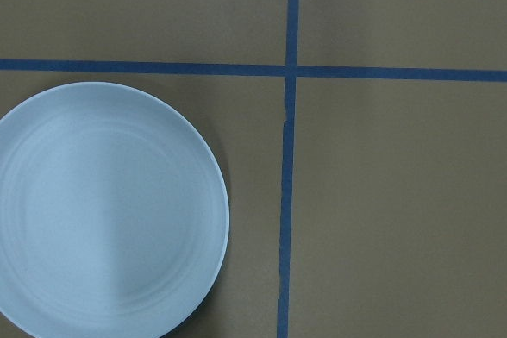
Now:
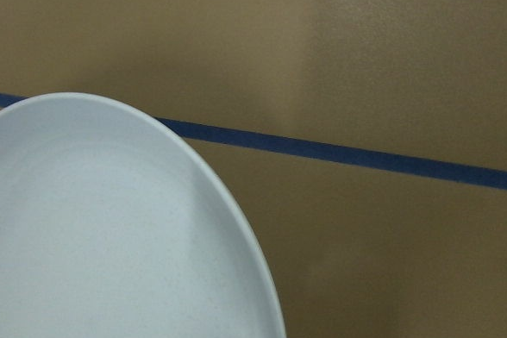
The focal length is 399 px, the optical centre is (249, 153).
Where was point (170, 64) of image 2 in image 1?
[45, 20]
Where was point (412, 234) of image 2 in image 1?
[220, 111]
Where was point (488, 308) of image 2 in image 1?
[267, 146]
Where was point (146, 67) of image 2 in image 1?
[27, 24]
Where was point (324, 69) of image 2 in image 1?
[153, 13]
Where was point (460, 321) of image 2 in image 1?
[253, 157]
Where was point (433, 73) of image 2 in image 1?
[220, 9]
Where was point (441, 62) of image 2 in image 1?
[224, 2]
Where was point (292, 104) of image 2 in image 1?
[136, 39]
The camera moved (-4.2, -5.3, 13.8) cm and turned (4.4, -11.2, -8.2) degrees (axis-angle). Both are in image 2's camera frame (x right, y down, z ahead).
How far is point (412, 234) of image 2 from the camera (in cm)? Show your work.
In image 1: (220, 111)
Lens distortion: small
Without the rotation = (220, 111) rotated by (-4.4, 11.2, 8.2) degrees = (302, 144)
Shift in x = 302 - 412 = -110 px
Pixels from centre = 302 - 249 = 53 px
Depth = (focal length × move right - pixels from centre × move ahead) / shift = (399 × (-4.2) - 53 × 13.8) / (-110) = (-1675.8 - 731.4) / (-110) = -2407.2 / (-110) = 21.9 cm
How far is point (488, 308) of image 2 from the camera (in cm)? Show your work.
In image 1: (267, 146)
Lens distortion: small
Without the rotation = (267, 146) rotated by (-4.4, 11.2, 8.2) degrees = (345, 185)
Shift in x = 345 - 488 = -143 px
Pixels from centre = 345 - 249 = 96 px
Depth = (focal length × move right - pixels from centre × move ahead) / shift = (399 × (-4.2) - 96 × 13.8) / (-143) = (-1675.8 - 1324.8) / (-143) = -3000.6 / (-143) = 21.0 cm
